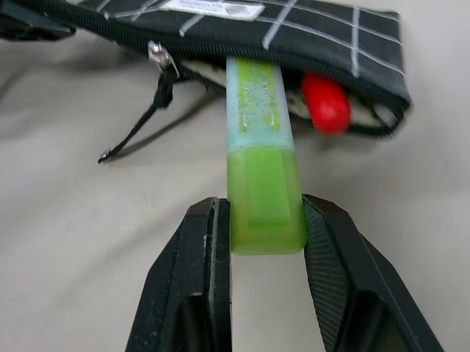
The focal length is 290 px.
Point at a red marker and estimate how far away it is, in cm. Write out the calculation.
Position in the image: (328, 106)
Opposite edges: (319, 76), (336, 133)
Size in pixels = sqrt((336 - 319)^2 + (133 - 76)^2) = 59 px
Physical size: about 2.7 cm
Depth = focal length * physical size / size in pixels = 290 * 2.7 / 59 = 13.3 cm
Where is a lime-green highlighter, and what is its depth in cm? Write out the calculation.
Position in the image: (263, 185)
Opposite edges: (227, 157), (294, 153)
Size in pixels = sqrt((294 - 227)^2 + (157 - 153)^2) = 67 px
Physical size: about 2.3 cm
Depth = focal length * physical size / size in pixels = 290 * 2.3 / 67 = 10.0 cm
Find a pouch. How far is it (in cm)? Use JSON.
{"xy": [348, 44], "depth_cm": 13.4}
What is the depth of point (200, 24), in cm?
13.5
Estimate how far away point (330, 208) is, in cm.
8.1
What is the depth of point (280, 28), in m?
0.134
